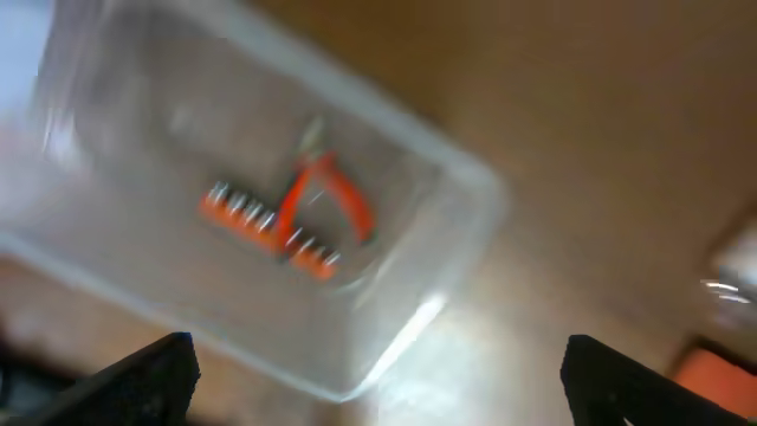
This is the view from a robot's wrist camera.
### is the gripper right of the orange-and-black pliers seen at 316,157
Yes

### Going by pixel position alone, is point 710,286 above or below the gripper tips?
Point 710,286 appears above the gripper tips in the picture.

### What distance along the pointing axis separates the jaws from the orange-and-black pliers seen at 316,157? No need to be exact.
About 23 cm, forward only.

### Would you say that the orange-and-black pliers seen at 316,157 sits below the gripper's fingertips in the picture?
No.

